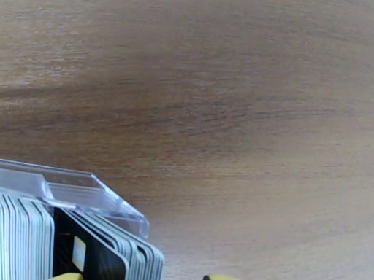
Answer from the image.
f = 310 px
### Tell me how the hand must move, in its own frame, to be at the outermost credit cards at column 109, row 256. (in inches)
0.6 inches left, then 0.4 inches up, then 0.0 inches forward.

